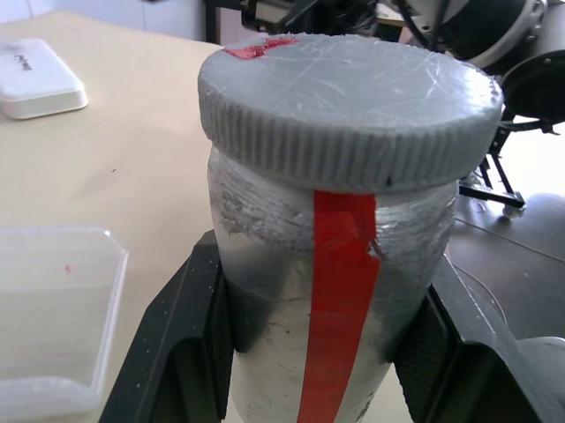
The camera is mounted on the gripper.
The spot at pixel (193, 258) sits 7.3 centimeters from the camera.
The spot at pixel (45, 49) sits 44.7 centimeters from the camera.
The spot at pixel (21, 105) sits 35.5 centimeters from the camera.
